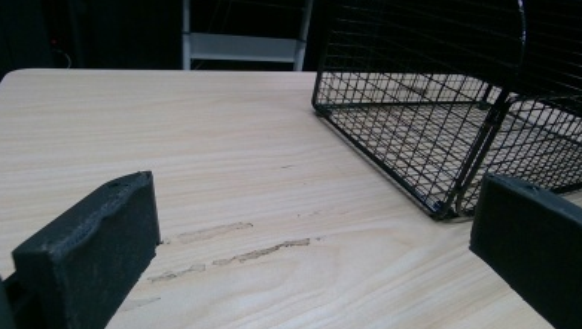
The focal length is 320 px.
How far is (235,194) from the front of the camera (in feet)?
0.804

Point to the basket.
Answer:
(419,131)

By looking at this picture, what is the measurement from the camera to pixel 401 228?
23.8 cm

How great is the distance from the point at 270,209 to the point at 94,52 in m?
1.922

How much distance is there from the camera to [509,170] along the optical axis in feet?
1.134

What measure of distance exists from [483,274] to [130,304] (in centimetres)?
20.9

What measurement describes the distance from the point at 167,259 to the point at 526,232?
170 millimetres

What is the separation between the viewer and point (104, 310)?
0.205 ft

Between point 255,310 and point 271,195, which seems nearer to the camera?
point 255,310

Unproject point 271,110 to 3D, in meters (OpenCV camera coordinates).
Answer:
(-0.024, -0.066, 0.395)

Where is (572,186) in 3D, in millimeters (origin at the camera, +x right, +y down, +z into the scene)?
(279, 22, 323)

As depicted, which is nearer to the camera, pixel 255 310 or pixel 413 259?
pixel 255 310

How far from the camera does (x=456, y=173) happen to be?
1.055ft

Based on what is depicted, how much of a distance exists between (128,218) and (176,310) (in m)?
0.108

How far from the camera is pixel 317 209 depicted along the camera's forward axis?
244mm

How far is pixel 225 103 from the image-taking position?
0.393m

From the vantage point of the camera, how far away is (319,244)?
0.697ft

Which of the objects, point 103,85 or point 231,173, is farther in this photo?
point 103,85
